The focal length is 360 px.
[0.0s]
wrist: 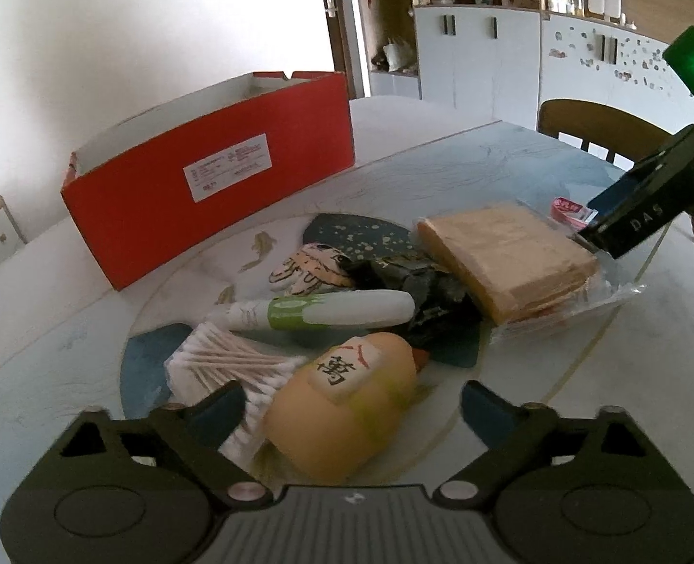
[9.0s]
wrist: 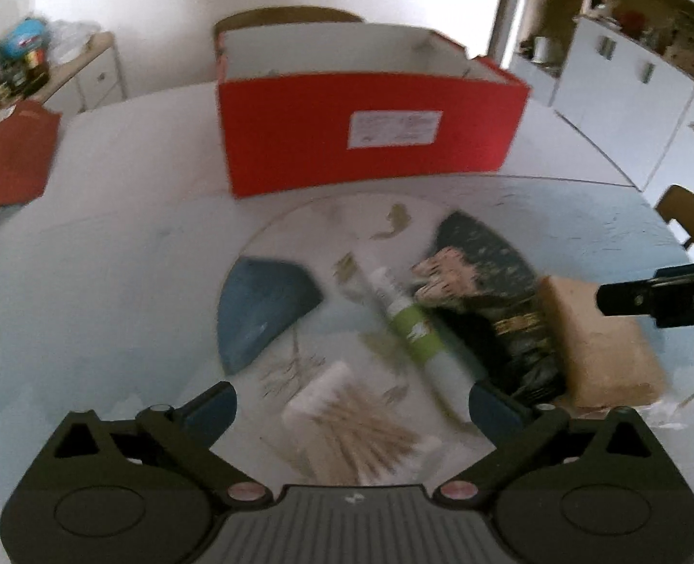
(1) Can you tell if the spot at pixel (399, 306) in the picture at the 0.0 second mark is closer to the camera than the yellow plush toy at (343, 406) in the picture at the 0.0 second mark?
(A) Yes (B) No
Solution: (B)
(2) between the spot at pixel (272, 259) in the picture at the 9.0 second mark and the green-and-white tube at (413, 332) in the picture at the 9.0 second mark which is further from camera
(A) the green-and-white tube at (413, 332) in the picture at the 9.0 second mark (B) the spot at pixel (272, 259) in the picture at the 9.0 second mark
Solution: (B)
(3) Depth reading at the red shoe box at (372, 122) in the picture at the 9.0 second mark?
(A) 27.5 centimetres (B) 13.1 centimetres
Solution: (A)
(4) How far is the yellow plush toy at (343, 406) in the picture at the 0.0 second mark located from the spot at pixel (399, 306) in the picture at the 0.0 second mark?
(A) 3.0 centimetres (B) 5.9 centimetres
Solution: (B)
